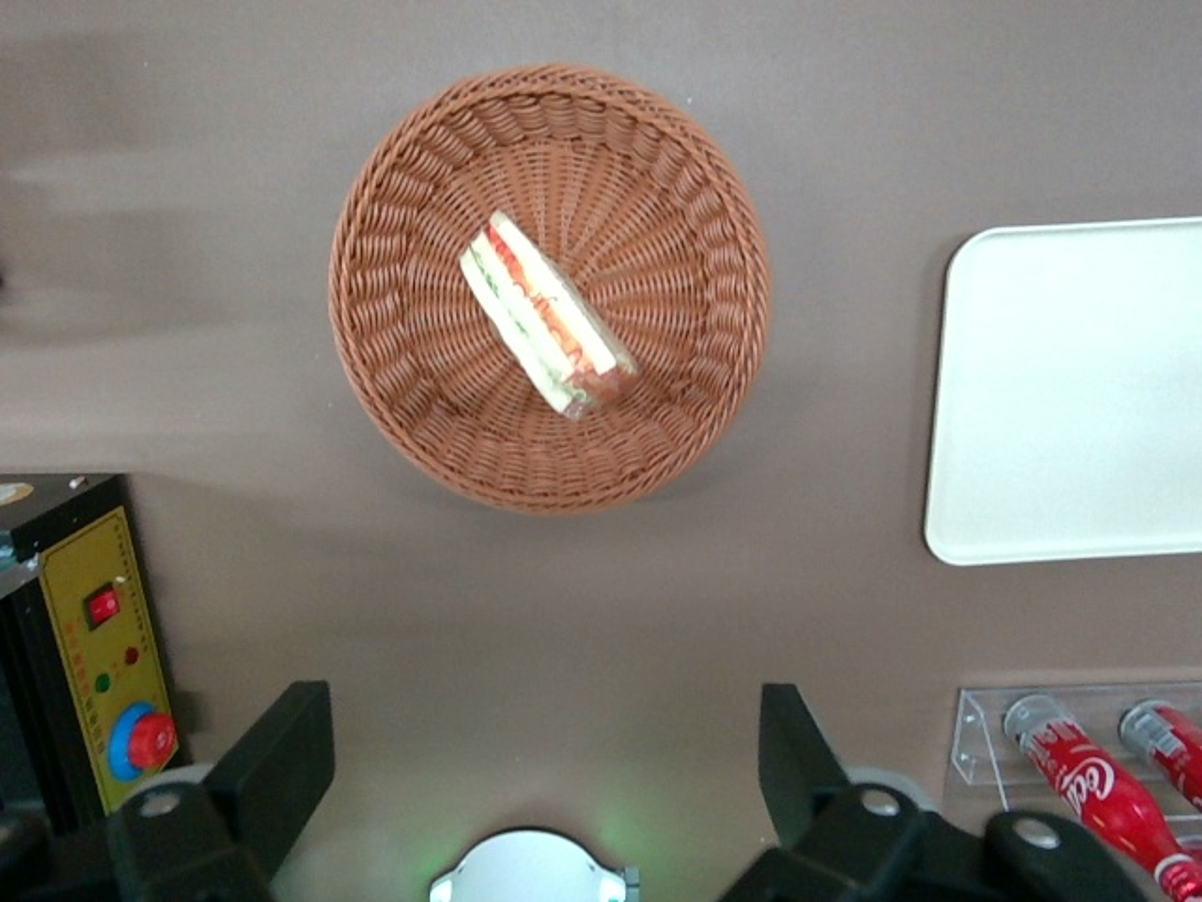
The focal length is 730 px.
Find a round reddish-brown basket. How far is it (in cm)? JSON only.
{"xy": [615, 183], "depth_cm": 50.1}
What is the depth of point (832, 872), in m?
0.084
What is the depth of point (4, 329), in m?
0.540
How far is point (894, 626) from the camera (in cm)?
62.8
